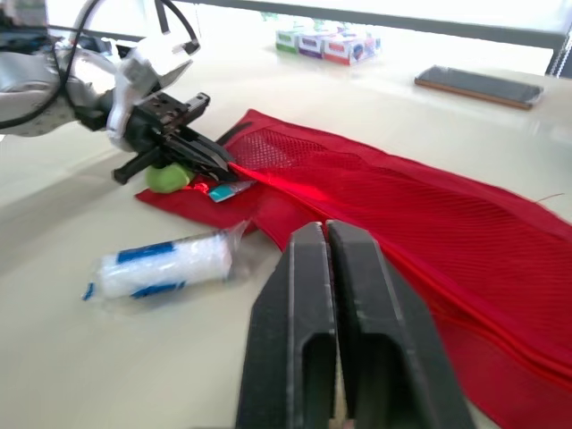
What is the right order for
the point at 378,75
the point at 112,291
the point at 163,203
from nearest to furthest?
the point at 112,291, the point at 163,203, the point at 378,75

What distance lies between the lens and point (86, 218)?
1.017 ft

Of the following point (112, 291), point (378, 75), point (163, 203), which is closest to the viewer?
point (112, 291)

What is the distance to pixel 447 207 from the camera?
0.885 feet

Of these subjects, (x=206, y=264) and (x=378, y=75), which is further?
(x=378, y=75)

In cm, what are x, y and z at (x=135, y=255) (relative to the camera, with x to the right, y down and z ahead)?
(-10.4, 2.7, 23.6)

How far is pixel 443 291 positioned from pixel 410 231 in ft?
0.186

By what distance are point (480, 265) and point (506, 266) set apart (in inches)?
0.68

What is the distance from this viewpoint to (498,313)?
20.4 centimetres

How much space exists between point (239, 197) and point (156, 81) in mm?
117

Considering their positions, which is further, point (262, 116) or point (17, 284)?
point (262, 116)

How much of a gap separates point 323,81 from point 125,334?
1.480 feet

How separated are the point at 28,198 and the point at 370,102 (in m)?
0.412

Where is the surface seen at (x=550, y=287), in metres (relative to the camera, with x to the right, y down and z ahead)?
(0.166, 0.046, 0.217)

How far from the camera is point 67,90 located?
0.297 metres

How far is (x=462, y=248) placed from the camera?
0.241m

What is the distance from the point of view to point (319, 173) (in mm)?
311

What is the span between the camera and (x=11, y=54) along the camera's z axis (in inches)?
10.83

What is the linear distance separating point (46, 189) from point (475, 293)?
0.391 metres

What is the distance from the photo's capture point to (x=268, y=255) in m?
0.263

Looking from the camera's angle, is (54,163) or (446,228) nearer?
(446,228)

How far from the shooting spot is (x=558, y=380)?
17.5cm

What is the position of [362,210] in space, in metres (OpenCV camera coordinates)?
(0.059, -0.004, 0.278)
